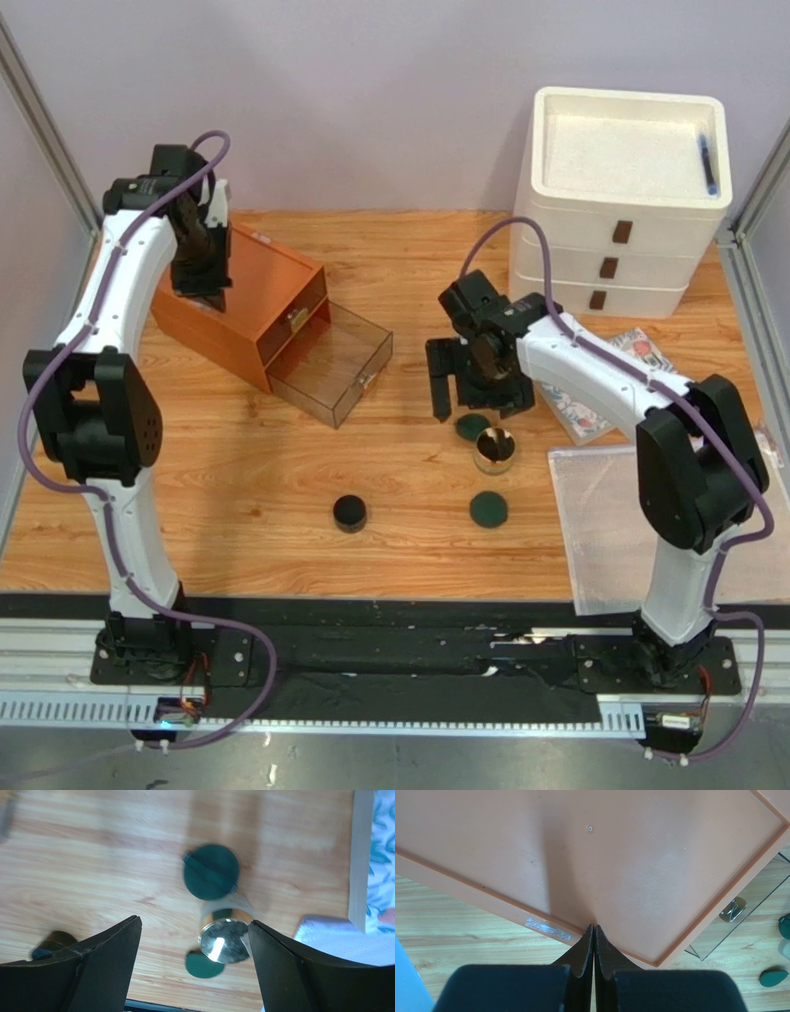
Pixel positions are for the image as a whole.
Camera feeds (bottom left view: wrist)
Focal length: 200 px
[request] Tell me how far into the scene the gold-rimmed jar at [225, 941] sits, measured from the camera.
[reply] 18.1 centimeters
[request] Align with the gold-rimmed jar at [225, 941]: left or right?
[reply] right
